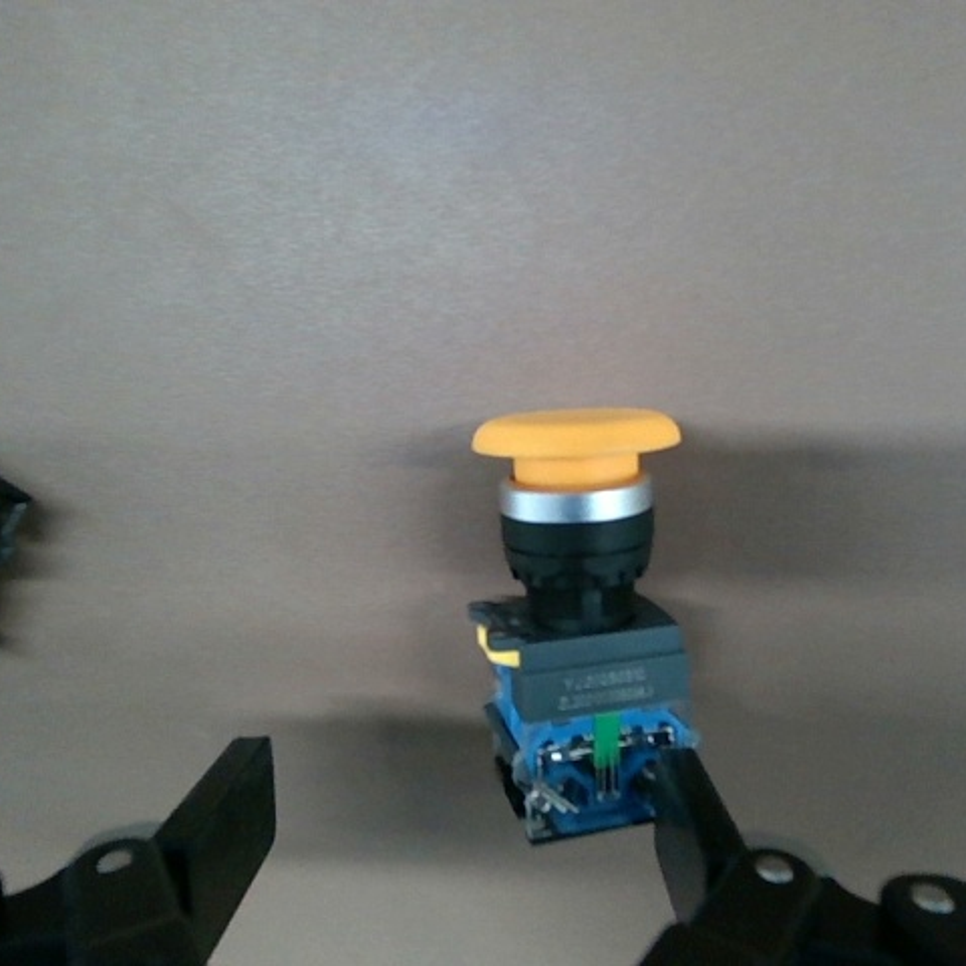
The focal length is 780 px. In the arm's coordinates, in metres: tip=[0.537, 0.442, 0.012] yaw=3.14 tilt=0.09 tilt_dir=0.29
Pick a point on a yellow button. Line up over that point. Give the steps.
Yellow button: at (560, 447)
Spot straight below the gripper: (482, 728)
Gap right in the picture ≈ 0.020 m
Gap up in the picture ≈ 0.069 m
Picture right, in the arm's axes = (cos(yaw), sin(yaw)) = (cos(3.14), sin(3.14)) = (-1.000, 0.002)
Picture up, in the arm's axes = (-sin(yaw), cos(yaw)) = (-0.002, -1.000)
Move = gap right × picture right + gap up × picture up = 0.020 × (-1.000, 0.002) + 0.069 × (-0.002, -1.000) = (-0.020, -0.069) m
Target = tip + move = (0.537, 0.442) + (-0.020, -0.069) = (0.517, 0.373) m
Distance to move = √((-0.020)² + (-0.069)²) = 0.072 m
Lined up before moving (within 0.02 m)? 0.072 ≥ 0.02, so no
